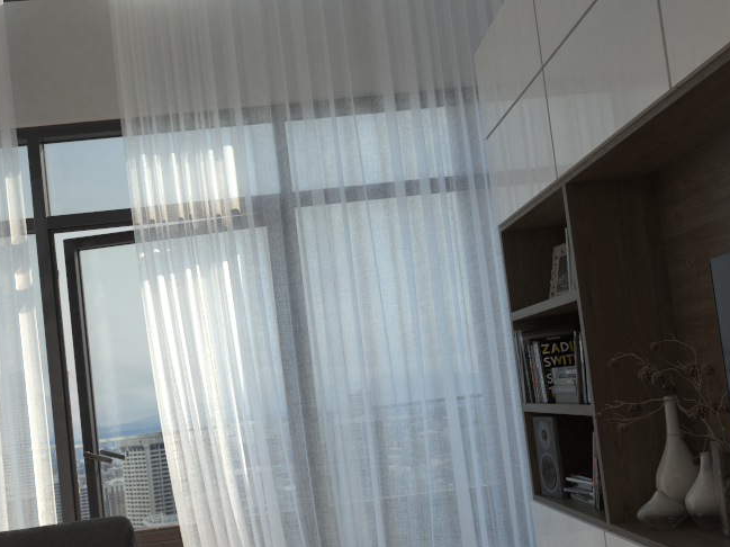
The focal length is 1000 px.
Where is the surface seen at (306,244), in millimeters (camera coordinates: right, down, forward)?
(-278, -135, 4744)

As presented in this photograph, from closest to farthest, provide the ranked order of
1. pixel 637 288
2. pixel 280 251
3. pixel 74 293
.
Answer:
pixel 637 288
pixel 280 251
pixel 74 293

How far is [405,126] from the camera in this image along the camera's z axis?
4.77 m

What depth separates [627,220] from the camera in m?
3.39

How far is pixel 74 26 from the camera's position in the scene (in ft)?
15.9

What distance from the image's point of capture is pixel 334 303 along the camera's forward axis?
460 cm

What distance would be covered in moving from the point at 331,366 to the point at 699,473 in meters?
2.04

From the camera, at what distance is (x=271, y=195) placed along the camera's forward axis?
4634 millimetres

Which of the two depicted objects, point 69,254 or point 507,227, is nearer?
point 507,227

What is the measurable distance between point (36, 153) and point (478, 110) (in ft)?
7.05

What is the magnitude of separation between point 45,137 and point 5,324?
0.96 meters

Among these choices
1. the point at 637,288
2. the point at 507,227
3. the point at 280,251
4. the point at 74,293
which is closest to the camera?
the point at 637,288

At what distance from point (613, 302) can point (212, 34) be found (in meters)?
2.51

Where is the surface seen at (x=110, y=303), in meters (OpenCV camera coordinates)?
(-1.27, 0.15, 4.99)

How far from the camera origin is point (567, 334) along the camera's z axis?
13.7 ft

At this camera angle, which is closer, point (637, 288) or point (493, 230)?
point (637, 288)

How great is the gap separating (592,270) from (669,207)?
324 millimetres

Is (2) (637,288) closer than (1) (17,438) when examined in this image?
Yes

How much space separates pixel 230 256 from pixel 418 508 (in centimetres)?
147

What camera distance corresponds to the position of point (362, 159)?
15.9ft

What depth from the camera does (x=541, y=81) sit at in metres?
3.48

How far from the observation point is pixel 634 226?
3389 millimetres

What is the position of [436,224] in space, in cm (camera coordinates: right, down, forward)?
(35, -23, 482)
